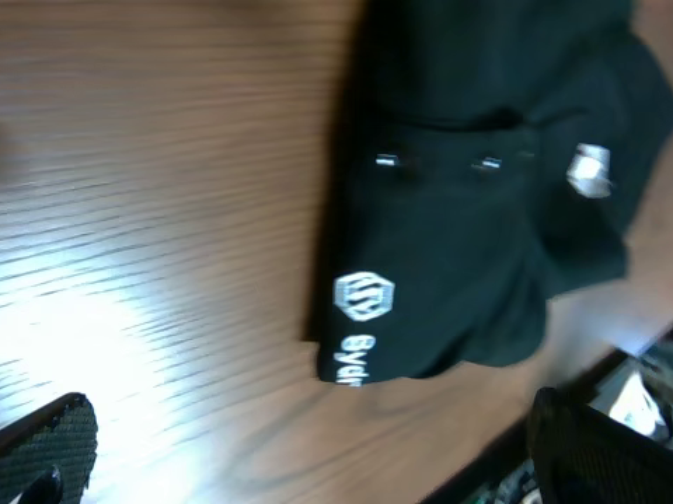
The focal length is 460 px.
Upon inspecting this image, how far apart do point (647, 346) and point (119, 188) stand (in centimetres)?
83.0

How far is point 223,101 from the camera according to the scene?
0.151m

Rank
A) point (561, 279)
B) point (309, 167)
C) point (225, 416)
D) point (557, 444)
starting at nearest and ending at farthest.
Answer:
point (557, 444), point (309, 167), point (225, 416), point (561, 279)

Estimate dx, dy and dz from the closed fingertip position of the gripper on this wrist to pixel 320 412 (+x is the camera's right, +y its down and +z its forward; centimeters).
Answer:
(-0.1, 5.6, 15.9)

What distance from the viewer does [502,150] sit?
0.601 feet

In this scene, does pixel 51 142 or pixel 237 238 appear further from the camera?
pixel 237 238

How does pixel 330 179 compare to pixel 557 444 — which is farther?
pixel 330 179

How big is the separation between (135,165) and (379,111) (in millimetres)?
86

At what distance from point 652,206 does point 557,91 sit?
0.350m

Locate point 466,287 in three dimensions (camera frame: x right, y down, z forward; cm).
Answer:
(5.9, 1.6, 21.5)

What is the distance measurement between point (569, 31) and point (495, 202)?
8.0 cm

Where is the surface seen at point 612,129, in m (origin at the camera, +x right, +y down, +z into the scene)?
(0.155, -0.069, 0.267)

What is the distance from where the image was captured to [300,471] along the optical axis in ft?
0.865

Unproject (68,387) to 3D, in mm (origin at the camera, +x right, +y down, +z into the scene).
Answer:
(-94, 48, 152)

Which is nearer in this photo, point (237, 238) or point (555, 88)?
point (237, 238)

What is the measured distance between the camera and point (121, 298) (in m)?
0.153

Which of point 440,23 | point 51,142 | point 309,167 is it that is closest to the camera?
point 51,142

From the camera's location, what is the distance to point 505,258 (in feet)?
0.754

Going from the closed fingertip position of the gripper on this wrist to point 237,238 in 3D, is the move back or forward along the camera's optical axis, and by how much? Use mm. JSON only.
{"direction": "forward", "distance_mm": 80}

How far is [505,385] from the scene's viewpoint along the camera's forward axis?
1.366 ft

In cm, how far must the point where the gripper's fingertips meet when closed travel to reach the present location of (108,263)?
8.9

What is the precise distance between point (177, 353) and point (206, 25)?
0.393 feet

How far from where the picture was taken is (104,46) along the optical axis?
0.122 m

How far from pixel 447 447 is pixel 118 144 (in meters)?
0.360

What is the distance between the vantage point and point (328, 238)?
0.679 ft

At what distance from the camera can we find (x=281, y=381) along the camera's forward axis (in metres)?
0.223

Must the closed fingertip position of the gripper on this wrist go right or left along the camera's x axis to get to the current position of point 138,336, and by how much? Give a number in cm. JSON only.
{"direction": "left", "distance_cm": 6.5}
